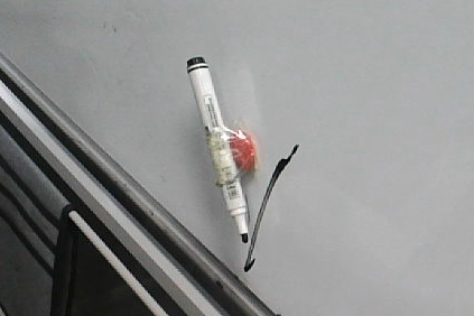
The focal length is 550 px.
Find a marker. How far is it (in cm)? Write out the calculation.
Position in the image: (197, 66)
Edge pixels: (195, 57), (247, 242)
Size in pixels = √((247 - 195)² + (242 - 57)²) = 192 px
Actual size ≈ 13.5 cm
Depth = focal length · actual size / size in pixels = 550 · 13.5 / 192 = 38.7 cm
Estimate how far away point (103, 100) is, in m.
0.528
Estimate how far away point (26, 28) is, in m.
0.618
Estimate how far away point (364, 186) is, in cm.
33.0
